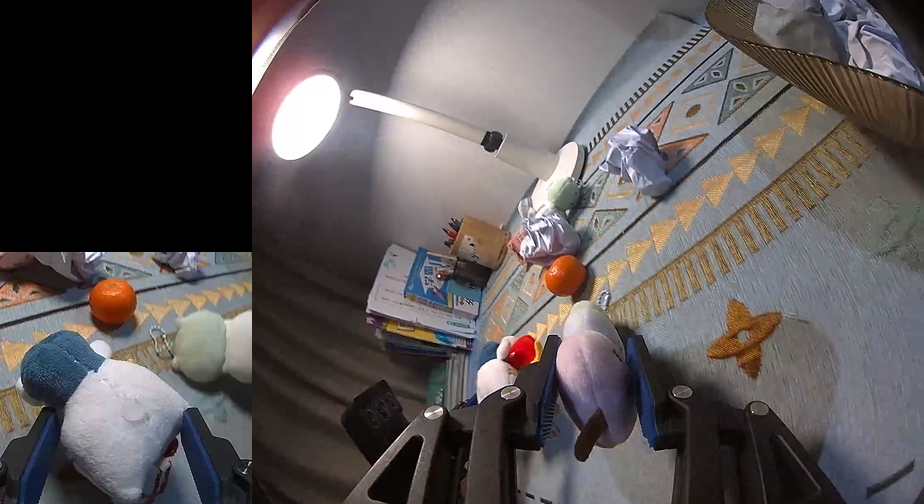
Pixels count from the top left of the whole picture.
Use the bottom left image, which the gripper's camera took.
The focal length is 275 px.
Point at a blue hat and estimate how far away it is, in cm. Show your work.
Pixel: (60, 368)
Edge pixels: (29, 395), (83, 339)
Apparent span = √((83 − 29)² + (395 − 339)²) = 78 px
Actual span ≈ 3.6 cm
Distance from the camera = focal length × actual span ÷ apparent span = 275 × 3.6 ÷ 78 = 12.7 cm
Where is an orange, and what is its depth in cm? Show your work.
Pixel: (113, 300)
Edge pixels: (108, 278), (117, 326)
Apparent span = √((117 − 108)² + (326 − 278)²) = 49 px
Actual span ≈ 4.1 cm
Distance from the camera = focal length × actual span ÷ apparent span = 275 × 4.1 ÷ 49 = 23.0 cm
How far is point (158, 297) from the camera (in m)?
0.271
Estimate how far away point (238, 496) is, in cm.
6.6
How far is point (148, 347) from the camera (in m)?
0.224
